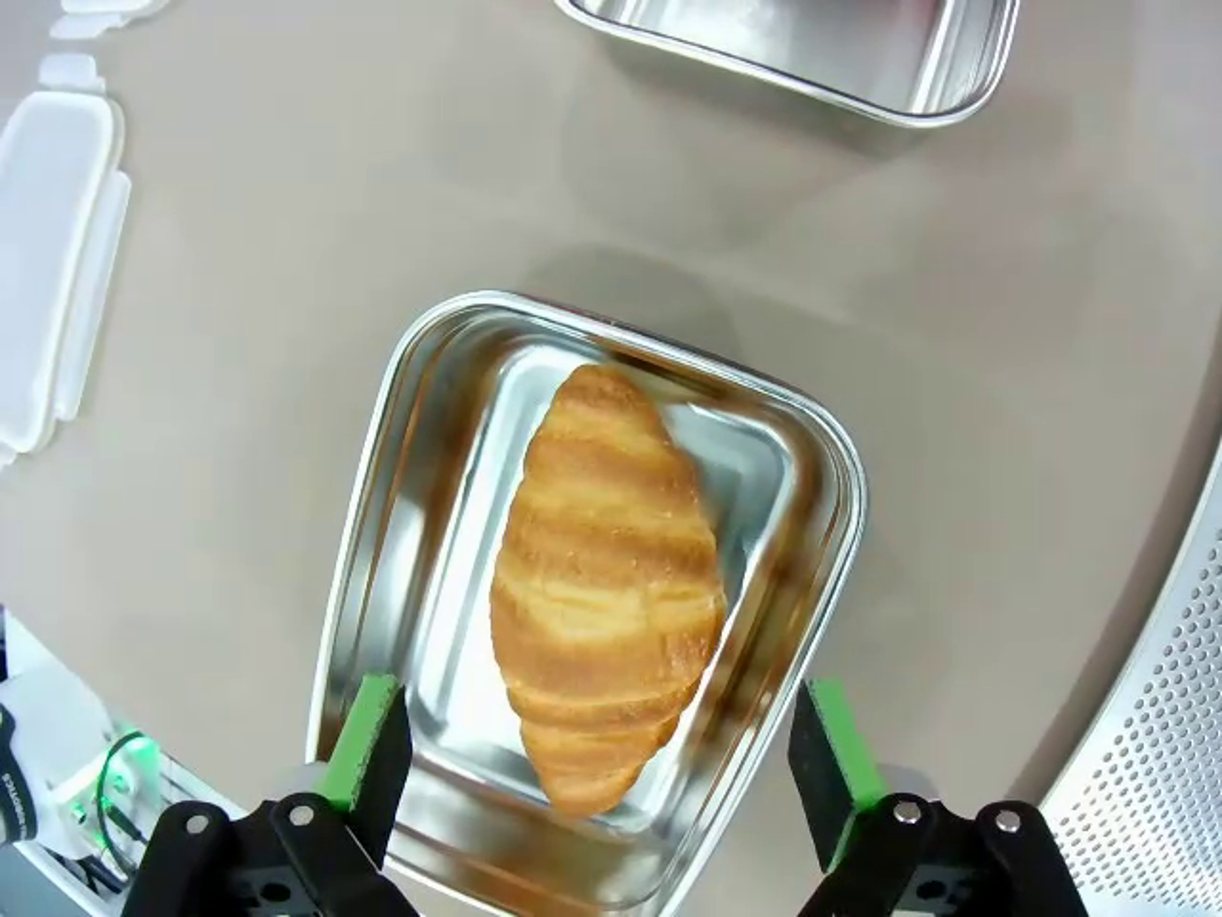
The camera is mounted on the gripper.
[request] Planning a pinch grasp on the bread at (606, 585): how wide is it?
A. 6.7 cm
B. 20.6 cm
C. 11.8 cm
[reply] A
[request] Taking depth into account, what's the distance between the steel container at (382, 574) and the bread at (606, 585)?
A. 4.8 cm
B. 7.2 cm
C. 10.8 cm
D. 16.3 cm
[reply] B
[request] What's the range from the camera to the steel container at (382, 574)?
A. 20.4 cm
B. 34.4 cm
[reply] A
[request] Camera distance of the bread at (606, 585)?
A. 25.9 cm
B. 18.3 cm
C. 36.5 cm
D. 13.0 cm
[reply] B
